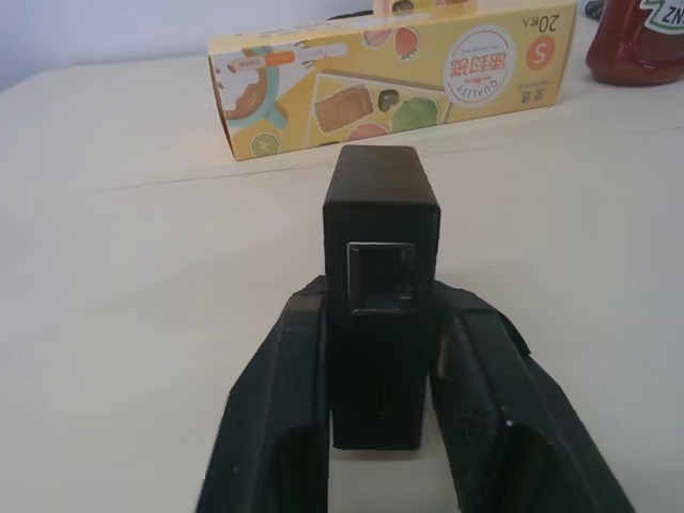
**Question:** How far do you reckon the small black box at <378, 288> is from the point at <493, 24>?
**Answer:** Approximately 21.7 cm.

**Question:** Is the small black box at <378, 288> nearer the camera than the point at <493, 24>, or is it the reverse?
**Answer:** The small black box at <378, 288> is closest.

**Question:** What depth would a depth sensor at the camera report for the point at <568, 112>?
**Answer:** The camera is 26.0 cm from the point at <568, 112>.

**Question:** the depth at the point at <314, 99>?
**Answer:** It's about 22.8 cm away.

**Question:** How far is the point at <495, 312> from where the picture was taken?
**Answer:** It's roughly 7.6 cm from the lens.

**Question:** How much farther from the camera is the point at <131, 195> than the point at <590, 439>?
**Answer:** Looks like 16.5 cm.

